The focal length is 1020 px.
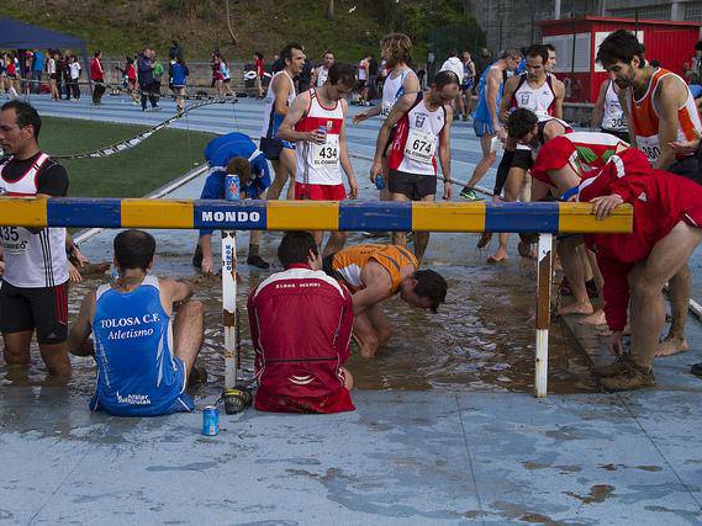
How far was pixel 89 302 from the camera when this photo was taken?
202 inches

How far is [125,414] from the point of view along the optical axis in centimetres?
515

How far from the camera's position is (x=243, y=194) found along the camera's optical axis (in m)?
9.19

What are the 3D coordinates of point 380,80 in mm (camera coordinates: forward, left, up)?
(36650, -1061, 6542)

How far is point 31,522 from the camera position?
12.8ft

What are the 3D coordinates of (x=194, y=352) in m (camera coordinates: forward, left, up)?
(5.45, 0.83, -0.48)

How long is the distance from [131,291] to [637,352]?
2783 millimetres

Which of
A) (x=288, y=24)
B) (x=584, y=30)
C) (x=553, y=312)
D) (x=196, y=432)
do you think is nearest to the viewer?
(x=196, y=432)

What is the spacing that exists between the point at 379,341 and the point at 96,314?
2199 mm

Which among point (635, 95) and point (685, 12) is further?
point (685, 12)

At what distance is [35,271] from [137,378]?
1291 mm

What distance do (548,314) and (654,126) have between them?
1.71 meters

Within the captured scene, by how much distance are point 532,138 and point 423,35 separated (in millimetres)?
41894

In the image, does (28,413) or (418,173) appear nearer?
(28,413)

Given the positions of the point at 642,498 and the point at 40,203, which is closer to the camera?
the point at 642,498

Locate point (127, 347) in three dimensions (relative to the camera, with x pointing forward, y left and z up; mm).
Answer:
(4996, 1089, -415)

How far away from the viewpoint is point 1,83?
1548 inches

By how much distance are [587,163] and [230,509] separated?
379cm

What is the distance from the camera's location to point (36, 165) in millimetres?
5891

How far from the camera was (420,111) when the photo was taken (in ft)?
30.1

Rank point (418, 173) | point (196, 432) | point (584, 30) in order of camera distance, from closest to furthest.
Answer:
point (196, 432) → point (418, 173) → point (584, 30)

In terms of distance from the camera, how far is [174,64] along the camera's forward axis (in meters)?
33.5

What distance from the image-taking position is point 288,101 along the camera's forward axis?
9.83 meters
